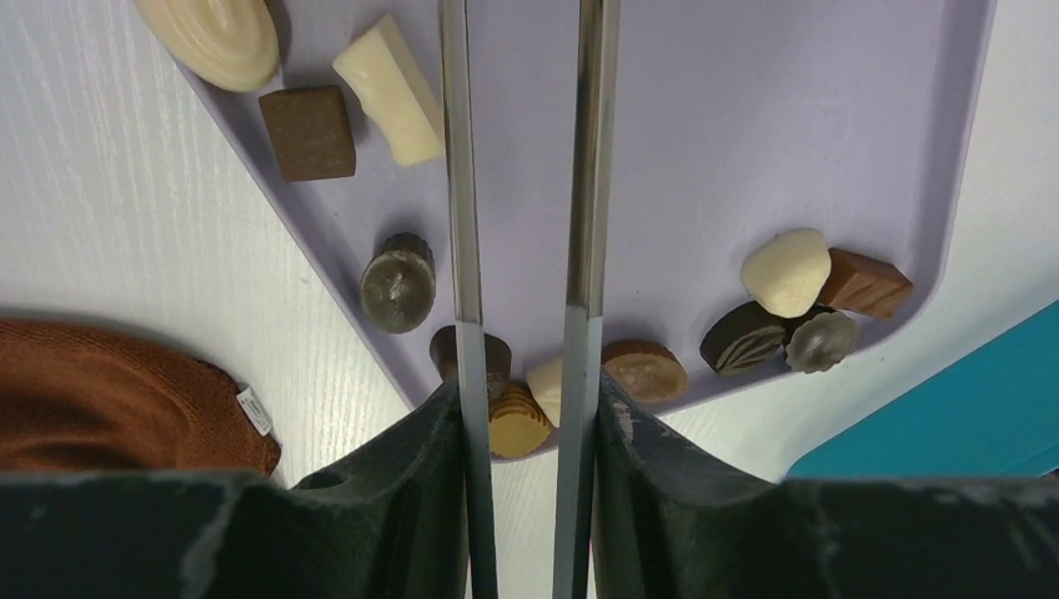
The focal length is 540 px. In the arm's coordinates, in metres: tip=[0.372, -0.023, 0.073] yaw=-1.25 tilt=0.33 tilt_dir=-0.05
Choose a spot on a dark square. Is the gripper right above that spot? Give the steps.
Dark square: at (306, 119)
Where the gripper would land: (512, 264)
Error right in the image: about -0.055 m
Error up in the image: about 0.059 m
Image right, in the arm's axes = (cos(yaw), sin(yaw)) = (cos(-1.25), sin(-1.25)) = (0.315, -0.949)
Image up, in the arm's axes = (-sin(yaw), cos(yaw)) = (0.949, 0.315)
Move = error right * image right + error up * image up = -0.055 * (0.315, -0.949) + 0.059 * (0.949, 0.315) = (0.039, 0.071) m
New position = tip + move = (0.372, -0.023) + (0.039, 0.071) = (0.411, 0.048) m
Distance to move = sqrt(0.039^2 + 0.071^2) = 0.081 m
Lined up (within 0.02 m)? 0.081 >= 0.02, so no
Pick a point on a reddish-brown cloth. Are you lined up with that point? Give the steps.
Reddish-brown cloth: at (115, 404)
Where the gripper would land: (512, 264)
Error right in the image: about -0.159 m
Error up in the image: about -0.051 m
Image right, in the arm's axes = (cos(yaw), sin(yaw)) = (cos(-1.25), sin(-1.25)) = (0.315, -0.949)
Image up, in the arm's axes = (-sin(yaw), cos(yaw)) = (0.949, 0.315)
Move = error right * image right + error up * image up = -0.159 * (0.315, -0.949) + (-0.051) * (0.949, 0.315) = (-0.098, 0.135) m
New position = tip + move = (0.372, -0.023) + (-0.098, 0.135) = (0.274, 0.112) m
Distance to move = sqrt((-0.098)^2 + 0.135^2) = 0.167 m
Lined up (within 0.02 m)? 0.167 >= 0.02, so no
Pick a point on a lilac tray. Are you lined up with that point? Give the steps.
Lilac tray: at (796, 102)
Where the gripper would land: (512, 264)
Error right in the image: about 0.095 m
Error up in the image: about 0.055 m
Image right, in the arm's axes = (cos(yaw), sin(yaw)) = (cos(-1.25), sin(-1.25)) = (0.315, -0.949)
Image up, in the arm's axes = (-sin(yaw), cos(yaw)) = (0.949, 0.315)
Move = error right * image right + error up * image up = 0.095 * (0.315, -0.949) + 0.055 * (0.949, 0.315) = (0.082, -0.073) m
New position = tip + move = (0.372, -0.023) + (0.082, -0.073) = (0.454, -0.096) m
Distance to move = sqrt(0.082^2 + (-0.073)^2) = 0.110 m
Lined up (within 0.02 m)? 0.110 >= 0.02, so no
